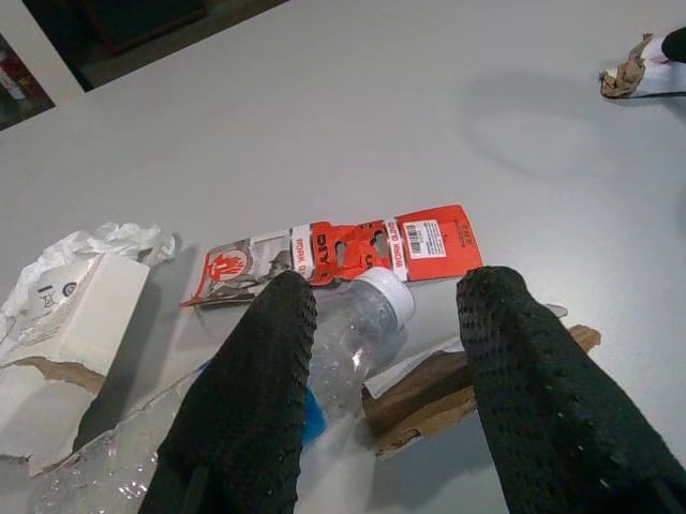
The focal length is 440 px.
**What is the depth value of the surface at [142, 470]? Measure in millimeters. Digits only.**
158

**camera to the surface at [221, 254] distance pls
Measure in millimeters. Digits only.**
272

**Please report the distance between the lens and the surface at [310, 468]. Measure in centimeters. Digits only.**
17.3

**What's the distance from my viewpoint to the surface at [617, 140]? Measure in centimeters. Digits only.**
26.6

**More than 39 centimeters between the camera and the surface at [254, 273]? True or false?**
false

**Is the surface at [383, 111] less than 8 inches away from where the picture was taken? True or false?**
false

